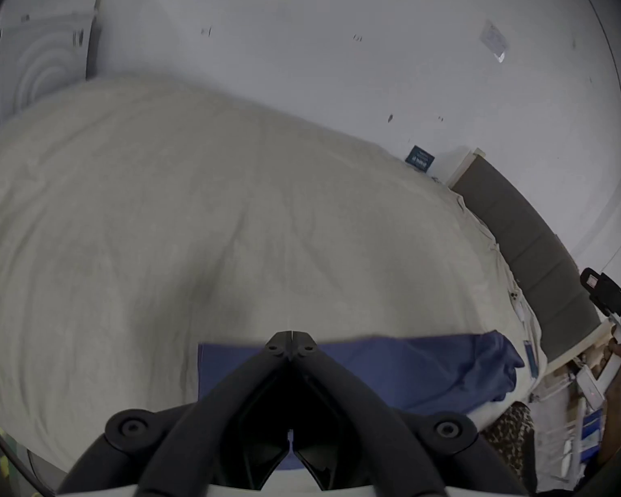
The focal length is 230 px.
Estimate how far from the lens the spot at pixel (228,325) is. Approx. 24.4 centimetres
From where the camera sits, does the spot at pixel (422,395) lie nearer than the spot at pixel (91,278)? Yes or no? No
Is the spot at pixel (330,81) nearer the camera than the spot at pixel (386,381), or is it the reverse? The spot at pixel (386,381)
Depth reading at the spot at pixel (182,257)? Approx. 26.7 centimetres
